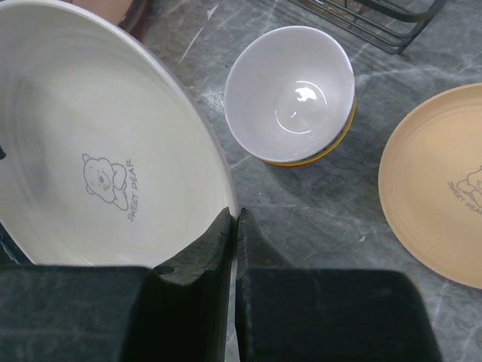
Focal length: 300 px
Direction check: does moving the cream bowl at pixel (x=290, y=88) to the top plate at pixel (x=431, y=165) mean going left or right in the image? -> Right.
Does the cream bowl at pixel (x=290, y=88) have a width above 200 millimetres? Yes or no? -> No.
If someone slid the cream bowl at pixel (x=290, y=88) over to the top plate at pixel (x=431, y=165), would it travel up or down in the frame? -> Down.
